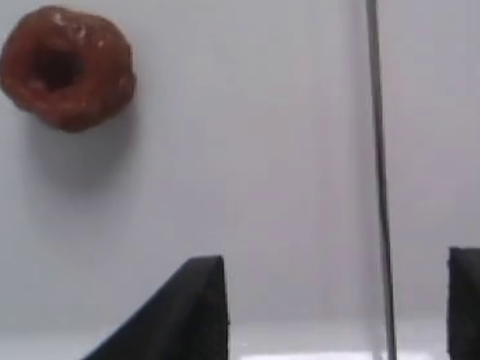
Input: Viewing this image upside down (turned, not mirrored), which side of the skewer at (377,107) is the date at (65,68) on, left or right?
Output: right
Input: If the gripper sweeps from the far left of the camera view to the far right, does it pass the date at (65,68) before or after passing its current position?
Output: before
